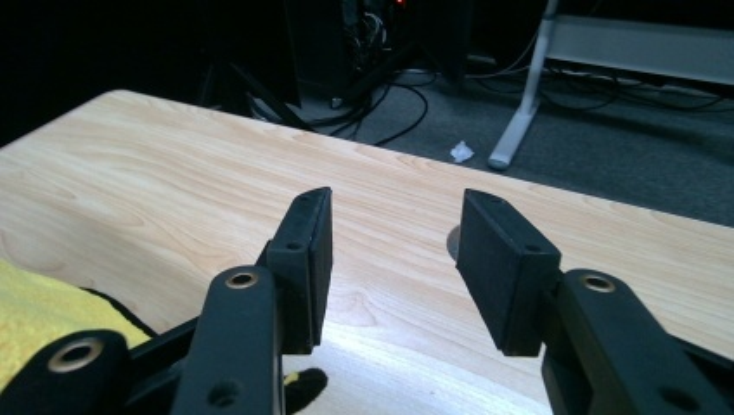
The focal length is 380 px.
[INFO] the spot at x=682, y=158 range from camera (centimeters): 124.4
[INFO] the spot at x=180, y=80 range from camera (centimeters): 126.1
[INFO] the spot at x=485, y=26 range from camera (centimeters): 173.3
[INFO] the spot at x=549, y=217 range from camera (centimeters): 29.6
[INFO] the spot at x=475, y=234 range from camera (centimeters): 9.4
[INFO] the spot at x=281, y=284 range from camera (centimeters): 7.4
